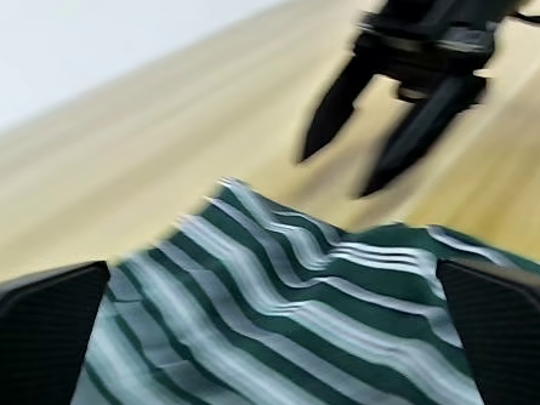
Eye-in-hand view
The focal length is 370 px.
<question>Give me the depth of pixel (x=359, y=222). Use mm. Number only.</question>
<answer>243</answer>
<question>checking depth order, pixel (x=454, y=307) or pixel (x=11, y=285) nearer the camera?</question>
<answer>pixel (x=11, y=285)</answer>
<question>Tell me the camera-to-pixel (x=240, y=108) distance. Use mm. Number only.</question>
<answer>444</answer>
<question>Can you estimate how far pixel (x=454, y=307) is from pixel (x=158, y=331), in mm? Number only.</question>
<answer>149</answer>
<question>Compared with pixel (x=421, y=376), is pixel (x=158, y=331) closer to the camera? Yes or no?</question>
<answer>no</answer>
